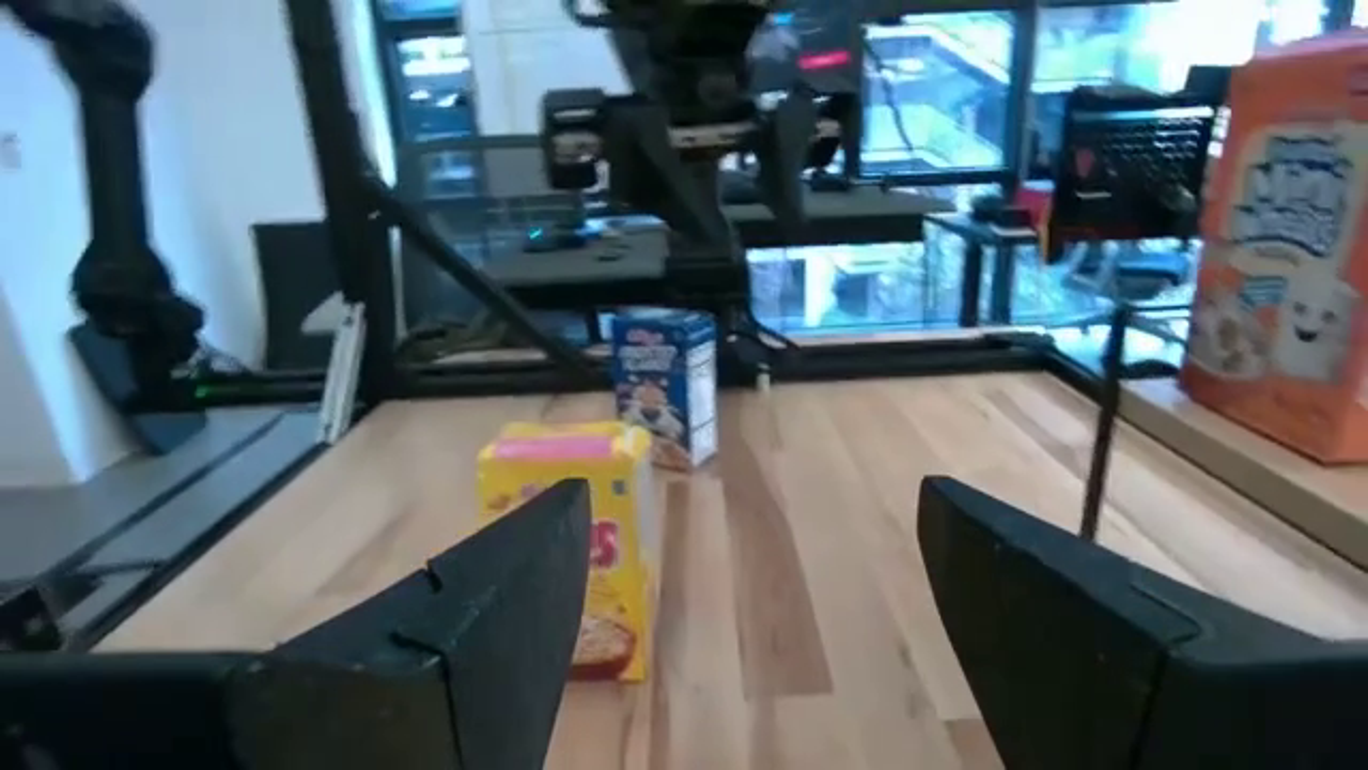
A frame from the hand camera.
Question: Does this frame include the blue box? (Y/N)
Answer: Y.

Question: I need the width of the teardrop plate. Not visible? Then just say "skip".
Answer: skip

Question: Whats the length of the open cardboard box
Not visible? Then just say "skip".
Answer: skip

